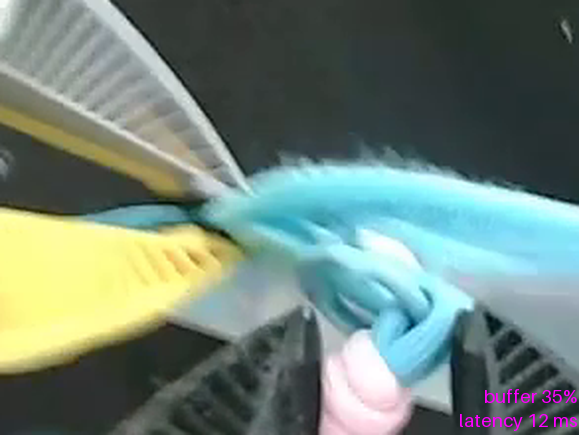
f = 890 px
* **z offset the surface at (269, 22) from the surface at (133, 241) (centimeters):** 23
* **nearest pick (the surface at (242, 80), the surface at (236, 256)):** surface at (236, 256)
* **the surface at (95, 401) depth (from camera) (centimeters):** 31
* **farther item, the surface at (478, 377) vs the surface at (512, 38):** surface at (512, 38)
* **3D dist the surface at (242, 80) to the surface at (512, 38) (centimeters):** 15
